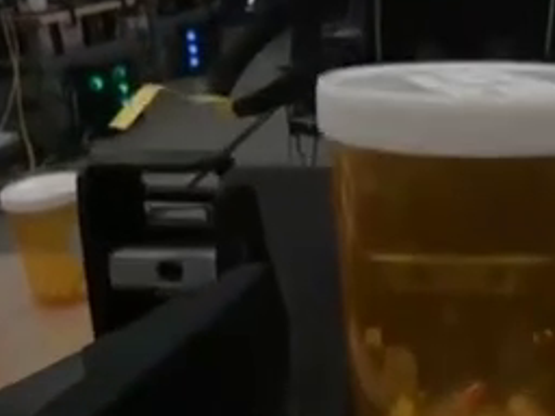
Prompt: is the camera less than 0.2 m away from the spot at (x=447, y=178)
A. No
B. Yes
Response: B. Yes

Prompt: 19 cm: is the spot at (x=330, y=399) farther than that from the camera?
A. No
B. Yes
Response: A. No

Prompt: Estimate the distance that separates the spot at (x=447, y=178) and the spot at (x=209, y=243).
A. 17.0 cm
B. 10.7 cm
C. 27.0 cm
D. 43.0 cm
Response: B. 10.7 cm

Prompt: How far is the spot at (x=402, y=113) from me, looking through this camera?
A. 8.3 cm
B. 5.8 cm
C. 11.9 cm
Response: A. 8.3 cm

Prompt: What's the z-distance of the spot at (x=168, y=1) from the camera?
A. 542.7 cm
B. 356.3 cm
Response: A. 542.7 cm

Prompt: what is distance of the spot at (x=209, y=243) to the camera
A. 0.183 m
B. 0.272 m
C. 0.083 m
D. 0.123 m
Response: A. 0.183 m

